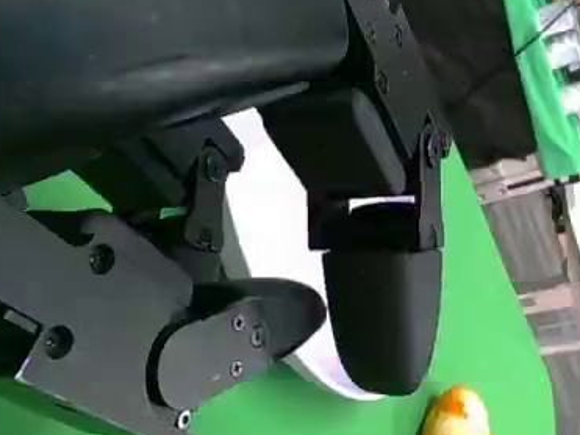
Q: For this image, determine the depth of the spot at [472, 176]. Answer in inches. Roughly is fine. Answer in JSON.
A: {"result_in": 45}
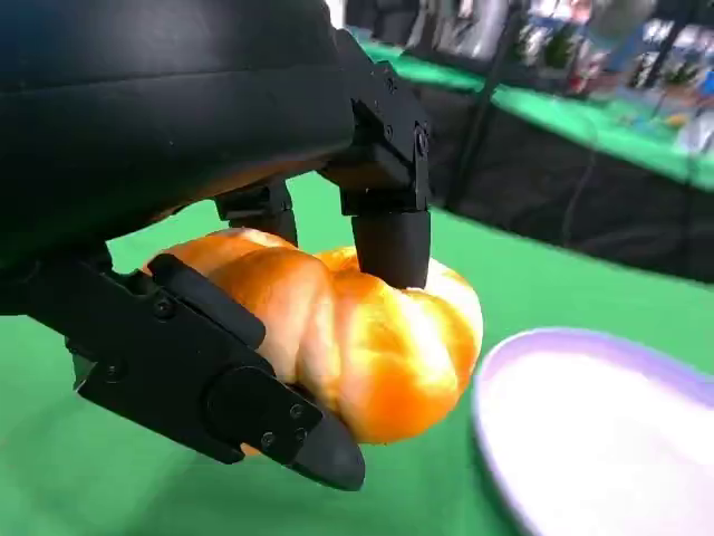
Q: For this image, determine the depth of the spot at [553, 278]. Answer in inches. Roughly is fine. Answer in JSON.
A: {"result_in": 18}
